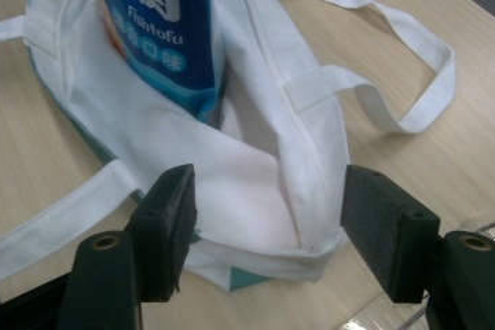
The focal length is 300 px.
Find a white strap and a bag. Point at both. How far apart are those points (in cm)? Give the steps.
White strap: pixel (77, 212), depth ~ 17.0 cm
Bag: pixel (268, 160), depth ~ 19.9 cm
Offset across the image ~ 11.6 cm
Depth offset = 19.9 - 17.0 = 2.9 cm
Total distance = sqrt(offset across the image**2 + depth offset**2) = sqrt(11.6**2 + 2.9**2) = 12.0 cm
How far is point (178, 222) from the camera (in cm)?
7.8
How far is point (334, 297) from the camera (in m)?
0.211
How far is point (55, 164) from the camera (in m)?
0.249
